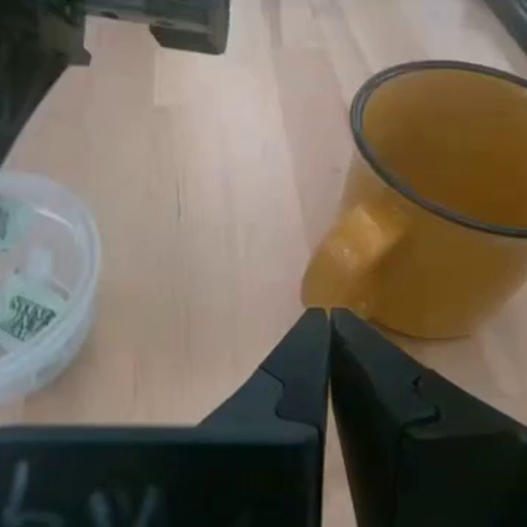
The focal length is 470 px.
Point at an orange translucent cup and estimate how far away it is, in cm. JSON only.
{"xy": [473, 192], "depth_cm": 26.3}
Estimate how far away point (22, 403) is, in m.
0.21
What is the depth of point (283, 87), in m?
0.37
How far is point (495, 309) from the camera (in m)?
0.23
